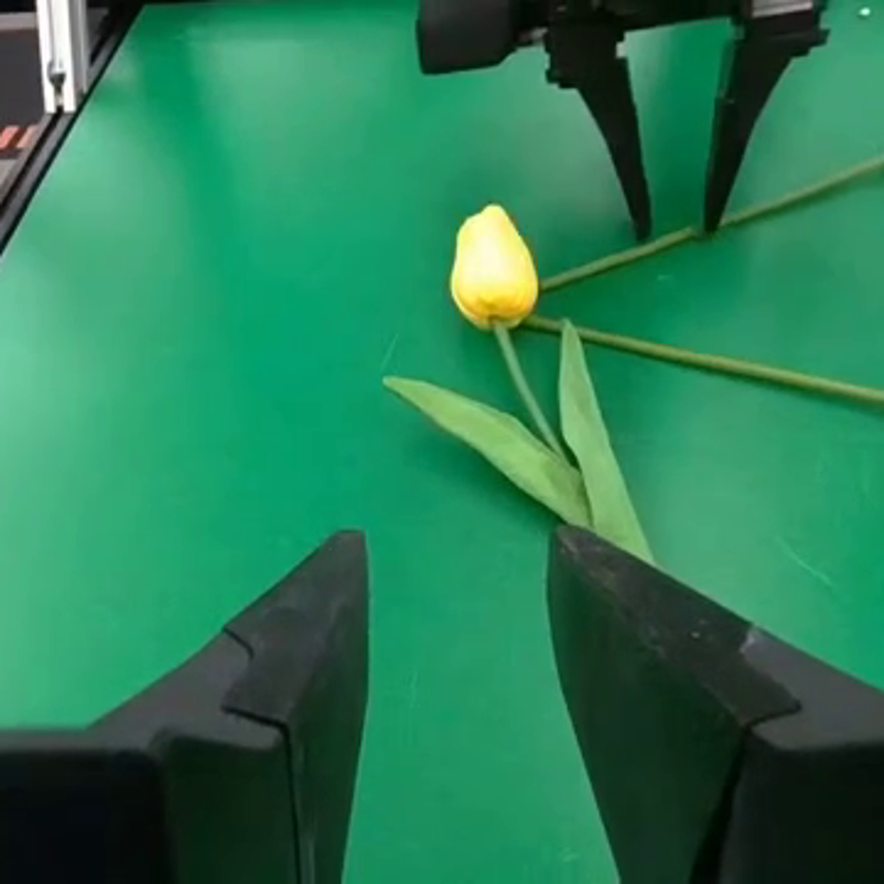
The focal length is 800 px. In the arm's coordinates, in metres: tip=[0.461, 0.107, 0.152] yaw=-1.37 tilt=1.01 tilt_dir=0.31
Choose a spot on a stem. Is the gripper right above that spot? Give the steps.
Stem: pixel (732, 367)
Going straight down, the gripper lands at: (497, 806)
Error right in the picture ~ 0.096 m
Error up in the picture ~ 0.143 m
Picture right, in the arm's axes = (cos(yaw), sin(yaw)) = (cos(-1.37), sin(-1.37)) = (0.199, -0.980)
Picture up, in the arm's axes = (-sin(yaw), cos(yaw)) = (0.980, 0.199)
Move = error right * picture right + error up * picture up = 0.096 * (0.199, -0.980) + 0.143 * (0.980, 0.199) = (0.159, -0.066) m
Goal = tip + move = (0.461, 0.107) + (0.159, -0.066) = (0.620, 0.041) m
Distance to move = sqrt(0.159**2 + (-0.066)**2) = 0.172 m
Lined up (within 0.02 m)? 0.172 >= 0.02, so no
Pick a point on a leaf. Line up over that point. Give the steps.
Leaf: pixel (487, 428)
Going straight down, the gripper lands at: (497, 806)
Error right in the picture ~ 0.007 m
Error up in the picture ~ 0.110 m
Picture right, in the arm's axes = (cos(yaw), sin(yaw)) = (cos(-1.37), sin(-1.37)) = (0.199, -0.980)
Picture up, in the arm's axes = (-sin(yaw), cos(yaw)) = (0.980, 0.199)
Move = error right * picture right + error up * picture up = 0.007 * (0.199, -0.980) + 0.110 * (0.980, 0.199) = (0.109, 0.015) m
Goal = tip + move = (0.461, 0.107) + (0.109, 0.015) = (0.570, 0.122) m
Distance to move = sqrt(0.109**2 + 0.015**2) = 0.110 m
Lined up already (within 0.02 m)? 0.110 >= 0.02, so no
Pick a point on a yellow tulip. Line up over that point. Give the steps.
Yellow tulip: pixel (492, 268)
Going straight down, the gripper lands at: (497, 806)
Error right in the picture ~ 0.014 m
Error up in the picture ~ 0.171 m
Picture right, in the arm's axes = (cos(yaw), sin(yaw)) = (cos(-1.37), sin(-1.37)) = (0.199, -0.980)
Picture up, in the arm's axes = (-sin(yaw), cos(yaw)) = (0.980, 0.199)
Move = error right * picture right + error up * picture up = 0.014 * (0.199, -0.980) + 0.171 * (0.980, 0.199) = (0.170, 0.020) m
Goal = tip + move = (0.461, 0.107) + (0.170, 0.020) = (0.631, 0.127) m
Distance to move = sqrt(0.170**2 + 0.020**2) = 0.171 m
Lined up already (within 0.02 m)? 0.171 >= 0.02, so no
